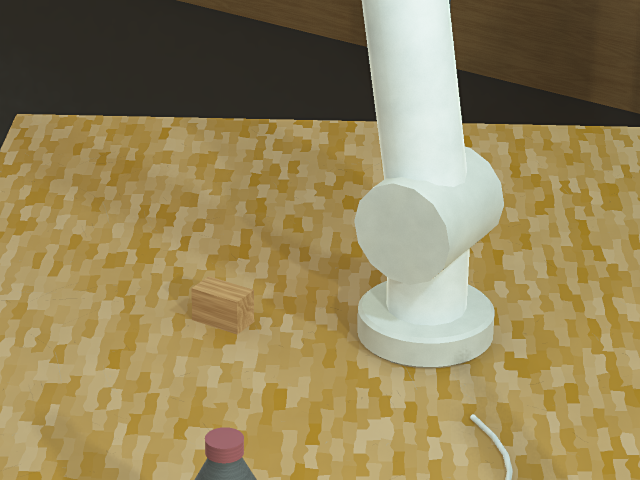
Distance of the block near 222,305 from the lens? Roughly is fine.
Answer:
about 1.9 meters
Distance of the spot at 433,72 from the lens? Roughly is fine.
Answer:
about 1.7 meters
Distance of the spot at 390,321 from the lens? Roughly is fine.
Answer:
about 1.8 meters
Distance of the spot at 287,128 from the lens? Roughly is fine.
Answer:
about 2.4 meters
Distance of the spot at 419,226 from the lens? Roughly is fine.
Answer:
about 1.8 meters
